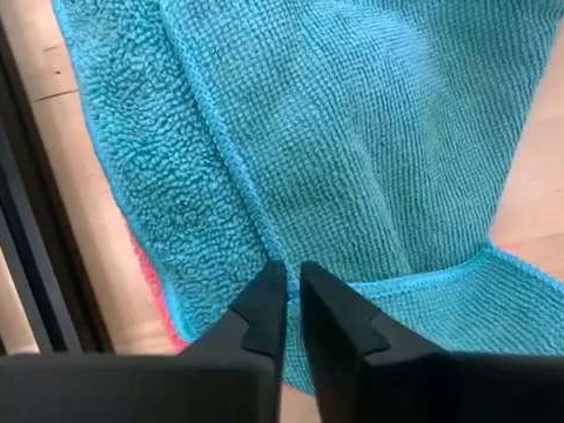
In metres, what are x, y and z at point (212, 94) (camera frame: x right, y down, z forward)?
(-0.021, -0.034, 0.111)

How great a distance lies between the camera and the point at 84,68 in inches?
4.29

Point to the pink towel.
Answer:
[155,293]

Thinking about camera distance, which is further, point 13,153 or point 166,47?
point 13,153

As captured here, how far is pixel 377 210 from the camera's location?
5.02 inches

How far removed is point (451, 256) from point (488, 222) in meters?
0.020

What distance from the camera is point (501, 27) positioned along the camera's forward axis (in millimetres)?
136

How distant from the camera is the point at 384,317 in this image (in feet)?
0.238

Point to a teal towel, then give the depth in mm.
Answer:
(354, 140), 122 mm

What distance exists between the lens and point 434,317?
138mm

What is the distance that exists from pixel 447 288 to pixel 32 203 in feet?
0.545

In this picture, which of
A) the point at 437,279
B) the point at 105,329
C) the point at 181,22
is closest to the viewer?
the point at 181,22

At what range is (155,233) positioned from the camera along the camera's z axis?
4.54 inches

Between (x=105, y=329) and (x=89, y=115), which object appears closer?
(x=89, y=115)

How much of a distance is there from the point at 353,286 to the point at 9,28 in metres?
0.175

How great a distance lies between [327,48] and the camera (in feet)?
0.389

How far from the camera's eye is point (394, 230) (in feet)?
0.437

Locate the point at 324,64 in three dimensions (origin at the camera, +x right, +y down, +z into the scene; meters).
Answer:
(0.013, -0.045, 0.118)

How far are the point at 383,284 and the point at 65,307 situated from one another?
5.12 inches
